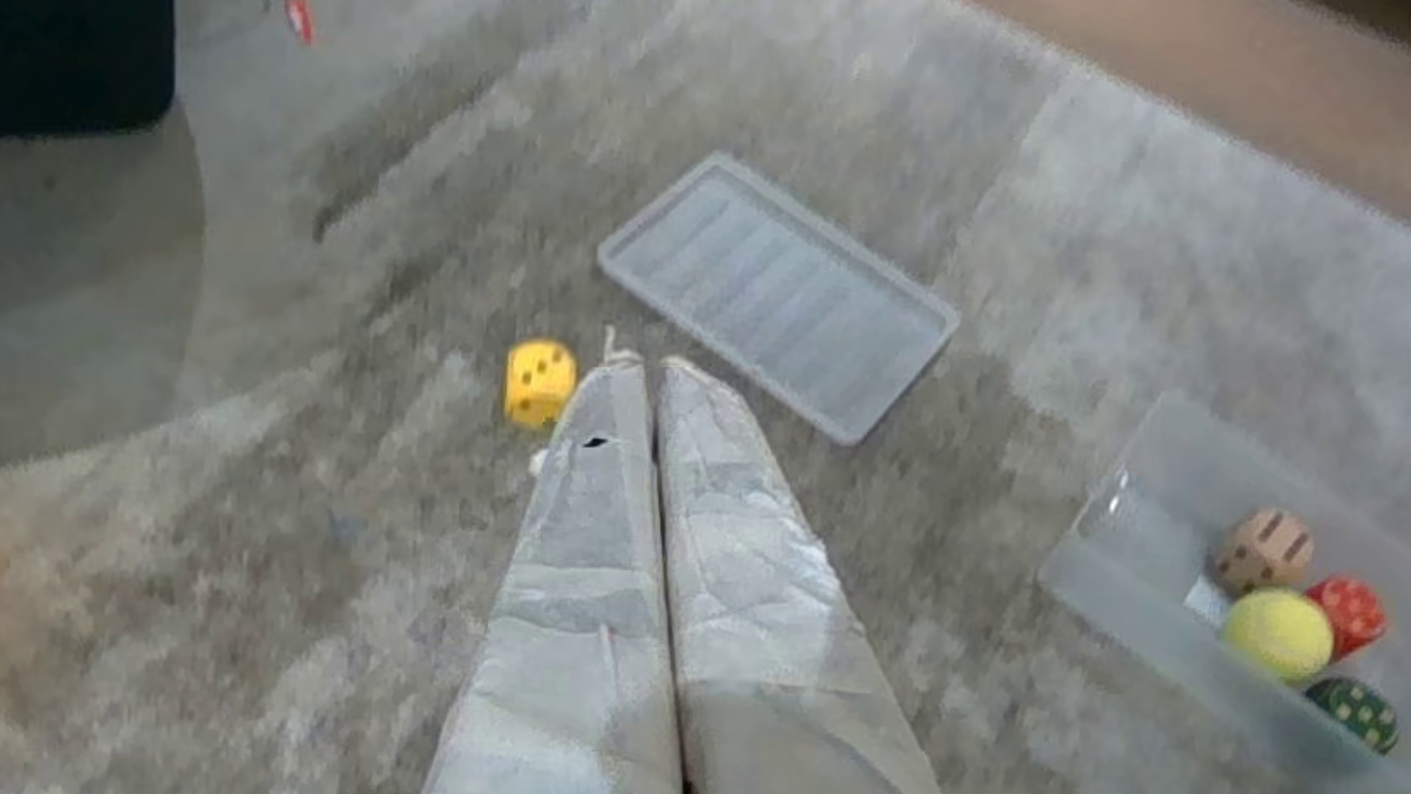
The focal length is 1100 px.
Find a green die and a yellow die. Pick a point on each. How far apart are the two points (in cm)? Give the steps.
Green die: pixel (1341, 697), depth: about 73.5 cm
Yellow die: pixel (538, 364), depth: about 80.4 cm
Difference in the image plane: about 58.9 cm
Depth difference = 80.4 - 73.5 = 6.9 cm
Distance = sqrt(difference in the image plane^2 + depth difference^2) = sqrt(58.9^2 + 6.9^2) = 59.3 cm
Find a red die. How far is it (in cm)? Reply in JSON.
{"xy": [1350, 603], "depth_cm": 76.9}
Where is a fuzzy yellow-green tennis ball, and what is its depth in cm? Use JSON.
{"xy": [1273, 625], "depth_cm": 75.5}
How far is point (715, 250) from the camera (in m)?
0.948
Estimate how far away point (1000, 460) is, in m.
0.869
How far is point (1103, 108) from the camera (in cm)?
111.6
